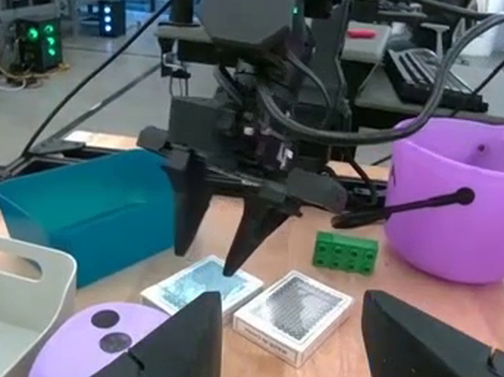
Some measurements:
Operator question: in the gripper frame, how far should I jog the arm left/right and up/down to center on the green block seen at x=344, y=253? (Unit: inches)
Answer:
Right by 3.6 in, down by 5.5 in
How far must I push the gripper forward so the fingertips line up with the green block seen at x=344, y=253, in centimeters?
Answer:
35.4 cm
